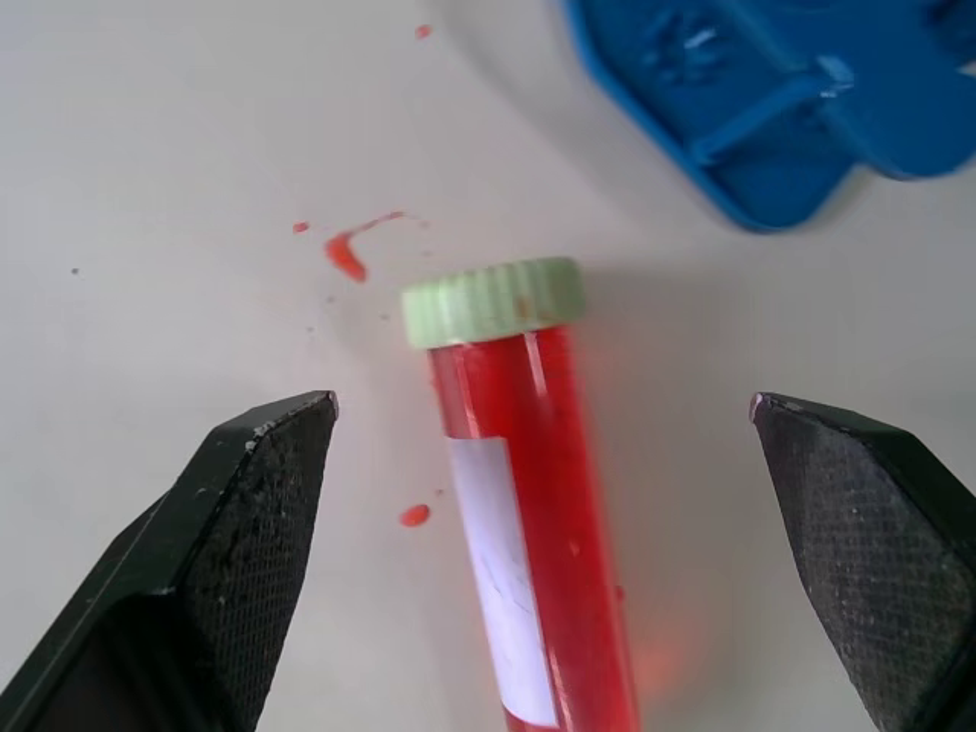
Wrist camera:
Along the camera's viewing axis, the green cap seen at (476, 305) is 11 cm out.
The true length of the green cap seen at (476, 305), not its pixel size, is 3 cm.
